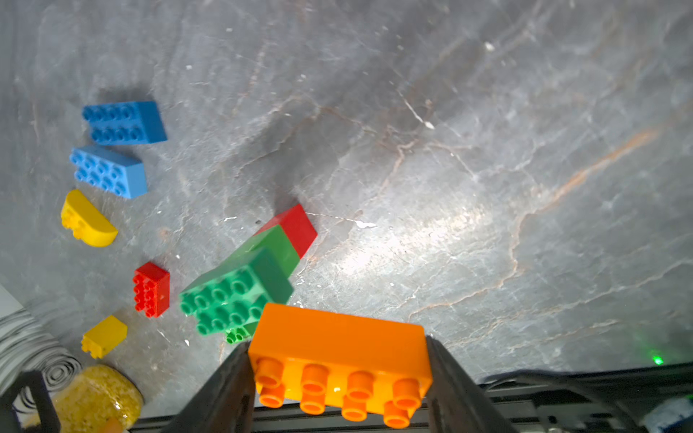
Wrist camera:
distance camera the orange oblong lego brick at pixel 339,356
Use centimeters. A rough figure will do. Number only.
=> 8
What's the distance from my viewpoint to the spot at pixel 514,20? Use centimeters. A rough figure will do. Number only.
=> 13
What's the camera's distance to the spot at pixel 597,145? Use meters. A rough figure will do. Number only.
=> 0.14
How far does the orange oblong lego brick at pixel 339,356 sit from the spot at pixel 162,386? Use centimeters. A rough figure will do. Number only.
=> 53
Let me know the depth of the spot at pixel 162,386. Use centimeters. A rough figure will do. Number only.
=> 43
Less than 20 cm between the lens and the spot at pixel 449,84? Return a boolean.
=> True
